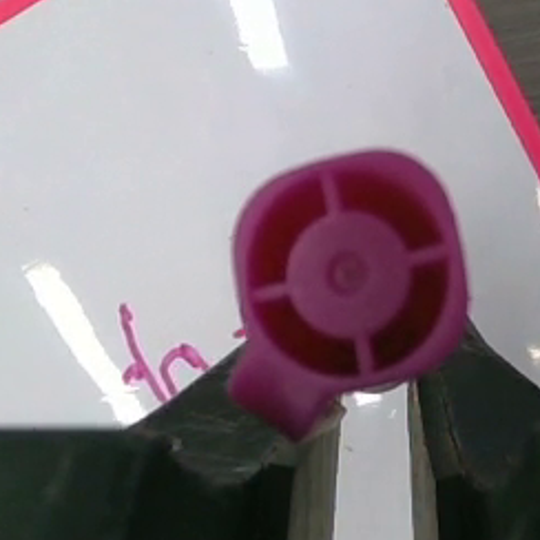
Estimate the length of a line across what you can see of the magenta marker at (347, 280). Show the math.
Actual span ≈ 1.9 cm
Opposite edges: (347, 156), (347, 390)
Span in the image = 390 - 156 = 234 px
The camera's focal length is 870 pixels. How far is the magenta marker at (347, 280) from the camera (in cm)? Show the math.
Depth = focal length · actual span / span in the image = 870 · 1.9 / 234 = 7.1 cm
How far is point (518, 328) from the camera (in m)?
0.221
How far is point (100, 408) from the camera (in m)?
0.233
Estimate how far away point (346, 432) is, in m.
0.214
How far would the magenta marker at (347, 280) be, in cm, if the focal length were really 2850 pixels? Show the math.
Depth = focal length · actual span / span in the image = 2850 · 1.9 / 234 = 23.1 cm
